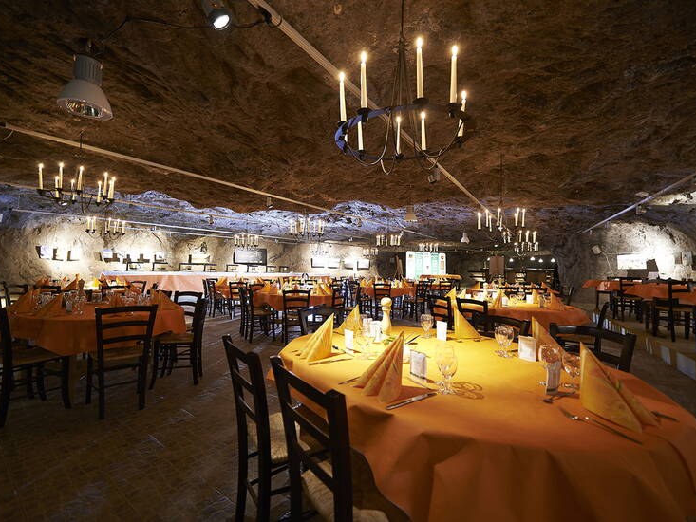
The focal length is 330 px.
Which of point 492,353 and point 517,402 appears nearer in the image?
point 517,402

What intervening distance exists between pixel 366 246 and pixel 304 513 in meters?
19.0

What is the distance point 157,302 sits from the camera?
4.05 metres

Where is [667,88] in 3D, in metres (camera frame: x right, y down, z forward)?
(3.65, -1.97, 3.96)

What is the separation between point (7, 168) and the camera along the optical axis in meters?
5.93

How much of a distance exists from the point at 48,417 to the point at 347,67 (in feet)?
14.4

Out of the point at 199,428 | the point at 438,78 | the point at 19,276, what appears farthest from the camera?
the point at 19,276

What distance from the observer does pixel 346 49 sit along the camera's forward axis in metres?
3.14

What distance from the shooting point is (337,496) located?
119 cm

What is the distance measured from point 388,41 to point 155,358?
4034mm

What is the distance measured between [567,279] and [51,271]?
2212 cm

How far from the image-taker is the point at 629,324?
26.1 feet

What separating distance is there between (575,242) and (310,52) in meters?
16.7

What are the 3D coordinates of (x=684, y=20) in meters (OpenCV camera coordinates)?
(2.80, -2.01, 2.89)

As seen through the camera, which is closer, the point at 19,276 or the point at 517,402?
the point at 517,402

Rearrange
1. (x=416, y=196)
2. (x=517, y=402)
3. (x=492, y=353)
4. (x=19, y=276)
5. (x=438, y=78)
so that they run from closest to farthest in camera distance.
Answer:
(x=517, y=402) < (x=492, y=353) < (x=438, y=78) < (x=416, y=196) < (x=19, y=276)

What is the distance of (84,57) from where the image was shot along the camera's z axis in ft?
8.59

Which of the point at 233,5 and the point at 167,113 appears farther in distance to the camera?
the point at 167,113

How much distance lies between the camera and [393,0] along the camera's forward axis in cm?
264

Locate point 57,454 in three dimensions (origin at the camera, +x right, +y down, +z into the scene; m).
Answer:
(-2.18, 1.45, 2.43)

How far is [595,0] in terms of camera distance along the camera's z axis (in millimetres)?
2582

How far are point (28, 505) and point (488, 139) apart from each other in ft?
20.3

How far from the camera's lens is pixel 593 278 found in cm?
1470
